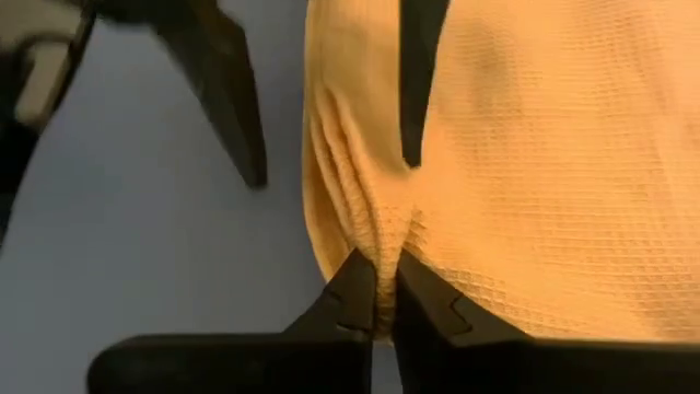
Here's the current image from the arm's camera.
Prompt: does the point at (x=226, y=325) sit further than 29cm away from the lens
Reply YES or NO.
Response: NO

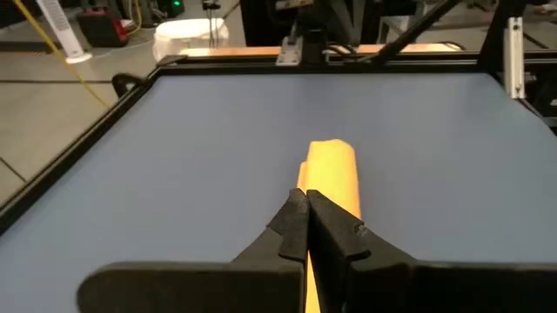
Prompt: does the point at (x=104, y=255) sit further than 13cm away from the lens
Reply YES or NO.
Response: YES

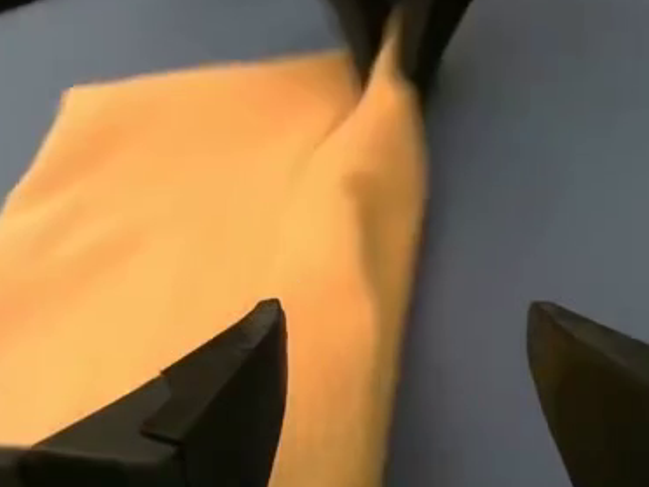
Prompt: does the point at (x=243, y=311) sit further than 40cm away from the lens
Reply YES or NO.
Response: NO

